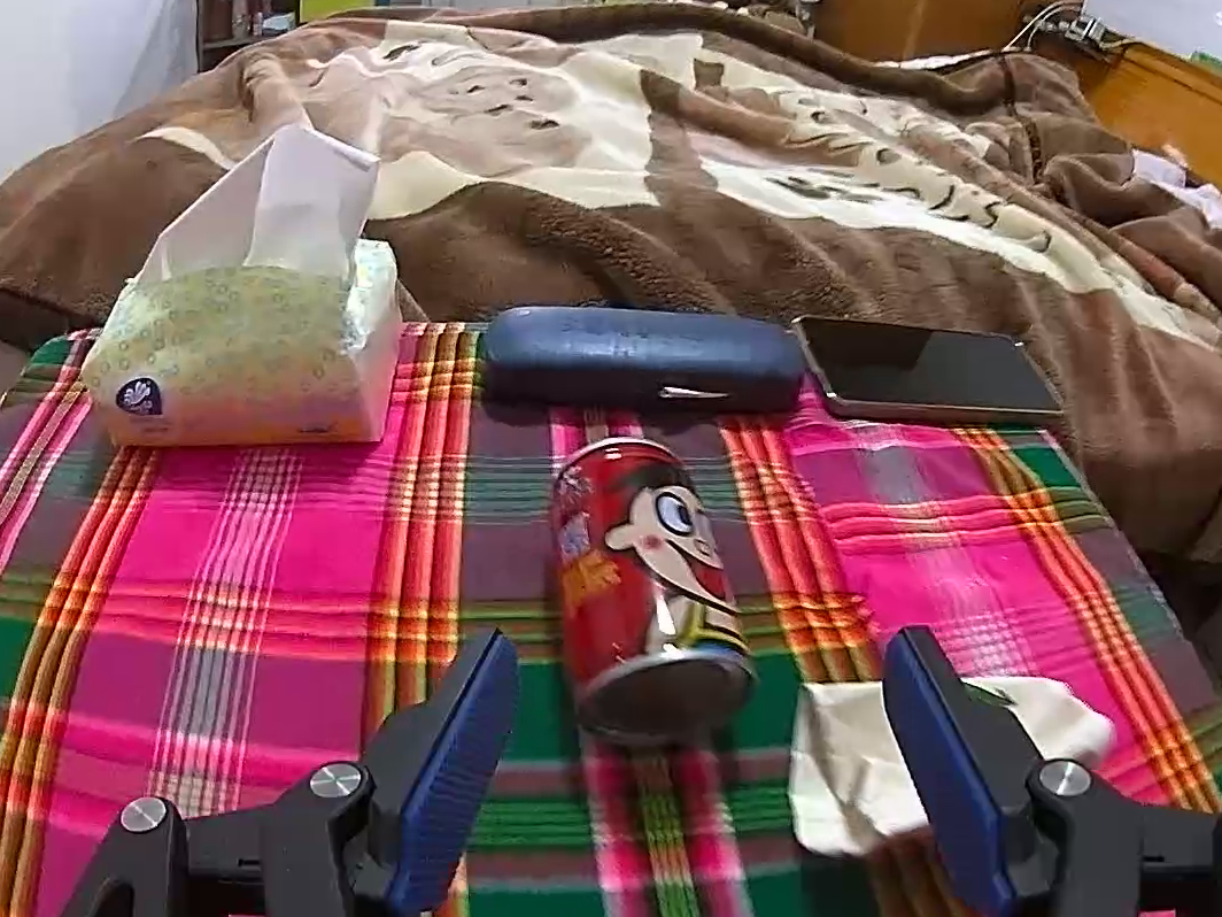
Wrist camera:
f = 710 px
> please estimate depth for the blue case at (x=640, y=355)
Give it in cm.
30.7 cm, roughly.
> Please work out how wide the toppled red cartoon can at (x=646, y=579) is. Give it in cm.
Around 4.7 cm across.
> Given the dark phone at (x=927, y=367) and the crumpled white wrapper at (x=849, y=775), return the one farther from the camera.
Farther: the dark phone
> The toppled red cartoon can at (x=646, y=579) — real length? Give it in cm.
That's around 9.5 cm.
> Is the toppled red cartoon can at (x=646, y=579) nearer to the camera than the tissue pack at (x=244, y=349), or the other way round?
The toppled red cartoon can, it seems.
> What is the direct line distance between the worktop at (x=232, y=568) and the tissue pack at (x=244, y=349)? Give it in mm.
approx 84 mm
